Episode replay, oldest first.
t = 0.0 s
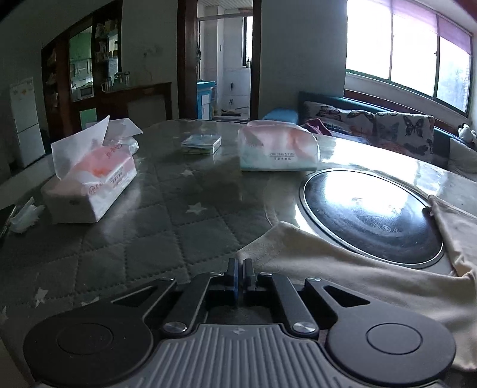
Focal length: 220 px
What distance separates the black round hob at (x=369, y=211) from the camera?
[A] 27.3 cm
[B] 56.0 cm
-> A
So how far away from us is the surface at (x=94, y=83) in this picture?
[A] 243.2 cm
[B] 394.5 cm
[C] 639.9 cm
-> A
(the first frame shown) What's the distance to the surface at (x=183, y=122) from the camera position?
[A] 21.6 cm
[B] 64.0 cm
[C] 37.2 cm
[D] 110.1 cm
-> B
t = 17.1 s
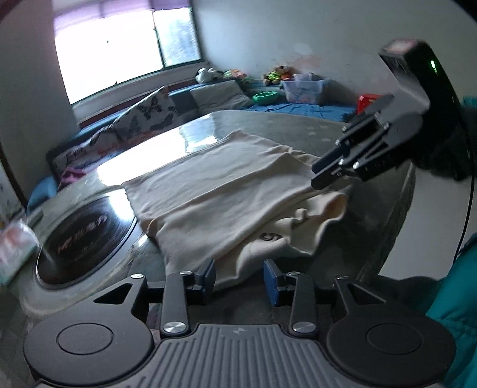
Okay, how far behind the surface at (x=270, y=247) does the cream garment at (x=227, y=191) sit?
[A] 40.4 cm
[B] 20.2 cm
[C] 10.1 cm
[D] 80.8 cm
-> C
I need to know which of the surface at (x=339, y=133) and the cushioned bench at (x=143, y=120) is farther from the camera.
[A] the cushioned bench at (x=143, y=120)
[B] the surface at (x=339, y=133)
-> A
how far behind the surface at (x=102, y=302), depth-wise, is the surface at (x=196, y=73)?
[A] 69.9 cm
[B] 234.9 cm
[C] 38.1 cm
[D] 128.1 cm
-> B
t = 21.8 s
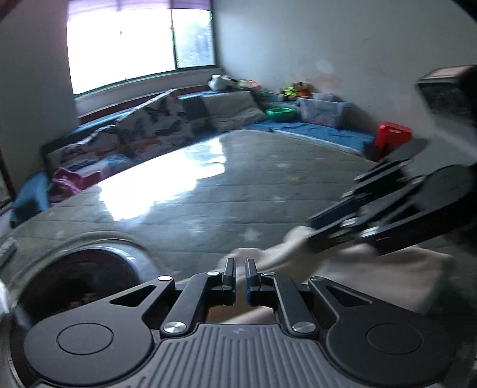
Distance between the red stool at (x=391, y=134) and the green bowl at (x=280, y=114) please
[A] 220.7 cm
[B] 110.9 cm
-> B
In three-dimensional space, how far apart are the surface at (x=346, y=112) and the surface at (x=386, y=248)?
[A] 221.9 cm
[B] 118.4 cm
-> A
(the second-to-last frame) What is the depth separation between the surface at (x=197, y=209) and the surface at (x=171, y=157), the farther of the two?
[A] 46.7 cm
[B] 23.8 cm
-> B
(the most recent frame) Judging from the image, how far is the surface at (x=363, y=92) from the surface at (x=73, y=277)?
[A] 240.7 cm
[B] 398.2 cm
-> A
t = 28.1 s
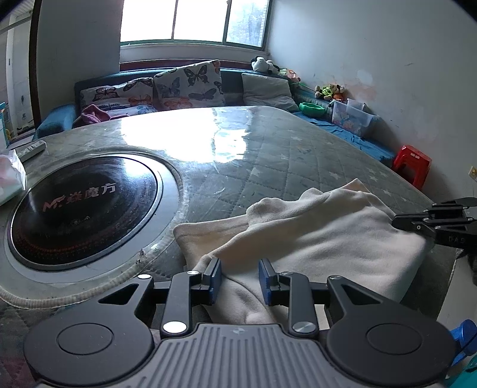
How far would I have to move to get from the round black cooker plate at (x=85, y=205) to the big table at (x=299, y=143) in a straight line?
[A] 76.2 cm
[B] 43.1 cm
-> B
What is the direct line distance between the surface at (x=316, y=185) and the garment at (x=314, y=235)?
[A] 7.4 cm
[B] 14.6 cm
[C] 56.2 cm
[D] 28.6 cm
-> B
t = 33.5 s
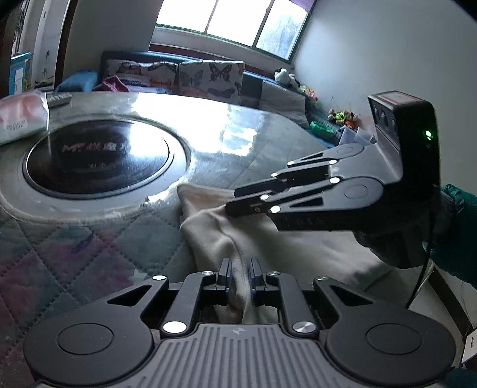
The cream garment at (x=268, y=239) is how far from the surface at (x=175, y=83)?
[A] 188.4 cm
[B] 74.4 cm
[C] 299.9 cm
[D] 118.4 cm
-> A
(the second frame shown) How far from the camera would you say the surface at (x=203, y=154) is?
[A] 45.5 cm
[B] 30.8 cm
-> A
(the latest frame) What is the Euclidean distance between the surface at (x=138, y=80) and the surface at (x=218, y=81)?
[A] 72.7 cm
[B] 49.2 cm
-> A
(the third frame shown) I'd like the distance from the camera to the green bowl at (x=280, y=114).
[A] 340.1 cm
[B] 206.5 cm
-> B
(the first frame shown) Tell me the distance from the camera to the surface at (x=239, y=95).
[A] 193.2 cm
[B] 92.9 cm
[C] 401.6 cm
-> C
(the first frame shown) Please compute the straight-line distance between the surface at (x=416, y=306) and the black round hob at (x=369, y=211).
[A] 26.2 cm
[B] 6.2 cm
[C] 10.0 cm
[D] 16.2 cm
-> D
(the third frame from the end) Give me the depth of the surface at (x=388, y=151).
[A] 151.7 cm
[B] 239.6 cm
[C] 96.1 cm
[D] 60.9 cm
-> A
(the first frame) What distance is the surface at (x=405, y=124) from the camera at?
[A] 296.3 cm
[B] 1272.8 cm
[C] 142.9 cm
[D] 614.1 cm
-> C
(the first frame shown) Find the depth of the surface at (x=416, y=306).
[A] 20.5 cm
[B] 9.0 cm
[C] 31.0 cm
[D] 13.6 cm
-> D
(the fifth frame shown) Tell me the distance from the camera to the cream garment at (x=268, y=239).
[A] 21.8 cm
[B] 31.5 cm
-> A
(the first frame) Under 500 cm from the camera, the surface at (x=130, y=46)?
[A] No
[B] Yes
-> B
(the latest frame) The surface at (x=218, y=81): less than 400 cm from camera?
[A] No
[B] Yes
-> B
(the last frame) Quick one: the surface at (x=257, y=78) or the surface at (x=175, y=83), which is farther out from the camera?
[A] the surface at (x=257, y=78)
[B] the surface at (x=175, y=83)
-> A
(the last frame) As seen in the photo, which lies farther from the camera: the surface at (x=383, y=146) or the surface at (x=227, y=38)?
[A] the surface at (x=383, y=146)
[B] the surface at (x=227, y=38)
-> B
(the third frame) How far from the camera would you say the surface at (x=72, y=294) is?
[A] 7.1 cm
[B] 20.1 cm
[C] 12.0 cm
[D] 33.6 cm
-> B
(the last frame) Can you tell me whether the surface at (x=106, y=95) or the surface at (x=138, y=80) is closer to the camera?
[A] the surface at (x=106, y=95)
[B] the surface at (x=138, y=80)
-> A
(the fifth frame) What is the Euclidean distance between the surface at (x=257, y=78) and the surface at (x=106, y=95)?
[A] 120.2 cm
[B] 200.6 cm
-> B
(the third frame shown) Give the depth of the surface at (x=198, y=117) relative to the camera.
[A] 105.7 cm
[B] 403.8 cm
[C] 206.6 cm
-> C
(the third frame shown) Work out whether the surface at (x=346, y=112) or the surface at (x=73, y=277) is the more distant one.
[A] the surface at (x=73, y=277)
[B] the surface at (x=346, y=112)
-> B
